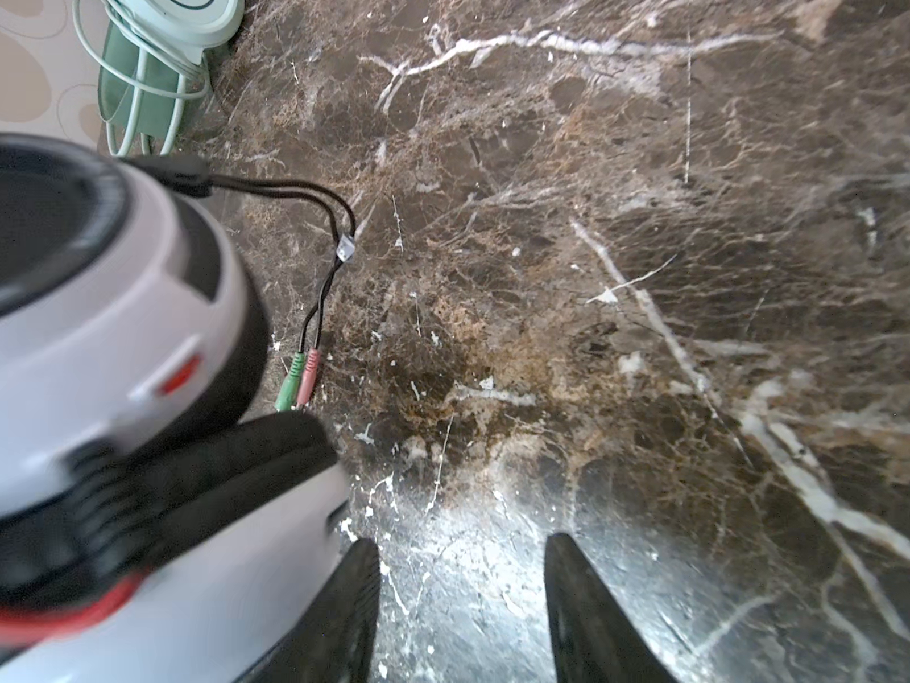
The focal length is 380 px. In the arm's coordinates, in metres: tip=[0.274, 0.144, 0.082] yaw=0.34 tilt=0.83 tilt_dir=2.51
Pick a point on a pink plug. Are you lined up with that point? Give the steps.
Pink plug: pixel (313, 354)
Going straight down, the gripper lands at: (552, 500)
Error right in the picture ≈ -0.151 m
Error up in the picture ≈ 0.068 m
Picture right, in the arm's axes = (cos(yaw), sin(yaw)) = (cos(0.34), sin(0.34)) = (0.943, 0.333)
Picture up, in the arm's axes = (-sin(yaw), cos(yaw)) = (-0.333, 0.943)
Move = error right * picture right + error up * picture up = -0.151 * (0.943, 0.333) + 0.068 * (-0.333, 0.943) = (-0.165, 0.014) m
Target = tip + move = (0.274, 0.144) + (-0.165, 0.014) = (0.109, 0.158) m
Length of the move = sqrt((-0.165)^2 + 0.014^2) = 0.166 m
Lined up (within 0.02 m)? 0.166 >= 0.02, so no
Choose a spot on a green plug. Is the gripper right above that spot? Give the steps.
Green plug: pixel (286, 396)
Going straight down, the gripper lands at: (552, 500)
Error right in the picture ≈ -0.169 m
Error up in the picture ≈ 0.043 m
Picture right, in the arm's axes = (cos(yaw), sin(yaw)) = (cos(0.34), sin(0.34)) = (0.943, 0.333)
Picture up, in the arm's axes = (-sin(yaw), cos(yaw)) = (-0.333, 0.943)
Move = error right * picture right + error up * picture up = -0.169 * (0.943, 0.333) + 0.043 * (-0.333, 0.943) = (-0.174, -0.016) m
Target = tip + move = (0.274, 0.144) + (-0.174, -0.016) = (0.100, 0.128) m
Length of the move = sqrt((-0.174)^2 + (-0.016)^2) = 0.175 m
Lined up (within 0.02 m)? 0.175 >= 0.02, so no
